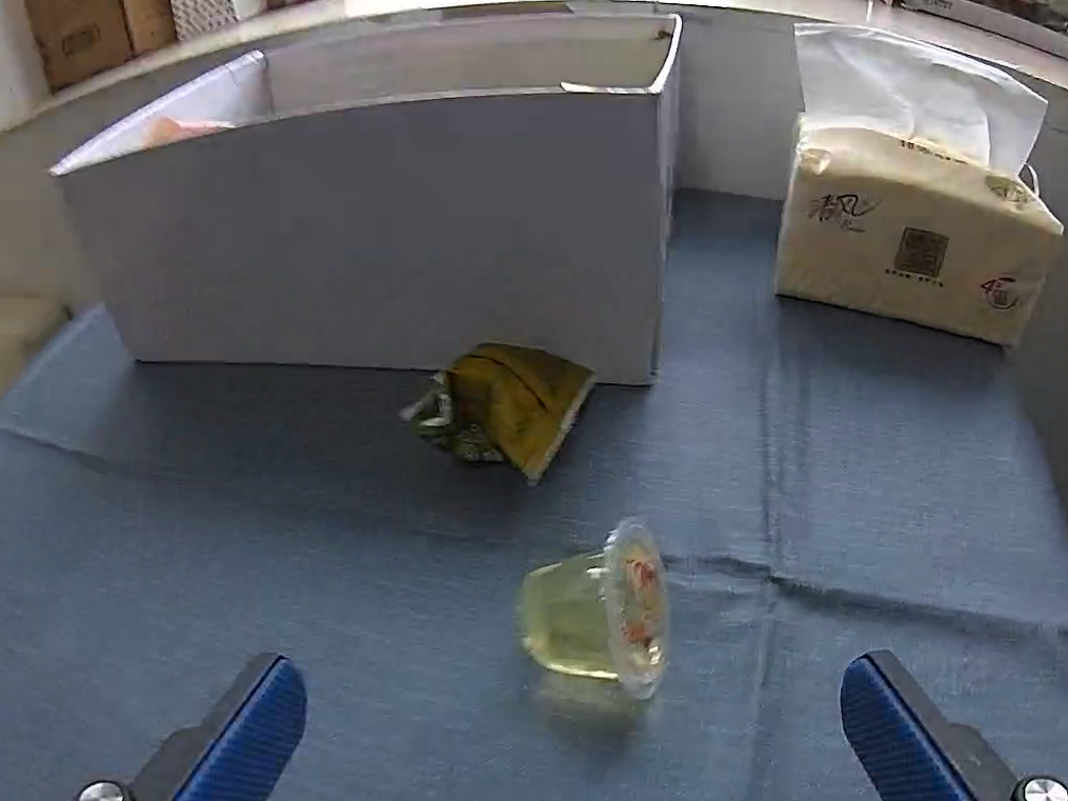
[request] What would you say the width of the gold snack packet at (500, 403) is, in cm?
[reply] 4.9 centimeters.
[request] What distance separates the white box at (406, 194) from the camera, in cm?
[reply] 21.2 centimeters.
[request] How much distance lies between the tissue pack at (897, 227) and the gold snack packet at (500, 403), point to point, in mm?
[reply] 198 millimeters.
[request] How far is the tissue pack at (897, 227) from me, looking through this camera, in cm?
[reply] 25.3 centimeters.
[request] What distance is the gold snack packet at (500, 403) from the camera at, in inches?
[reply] 8.4 inches.
